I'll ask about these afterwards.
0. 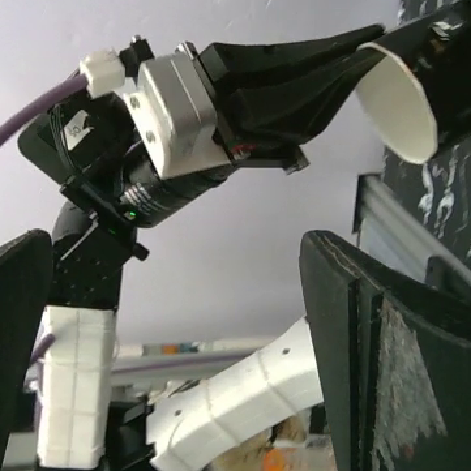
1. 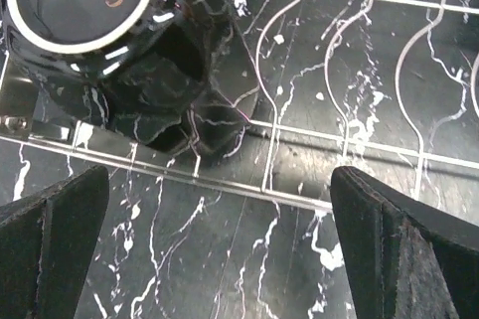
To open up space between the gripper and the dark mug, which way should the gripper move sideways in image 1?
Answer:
right
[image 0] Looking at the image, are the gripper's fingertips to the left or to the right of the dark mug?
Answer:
left
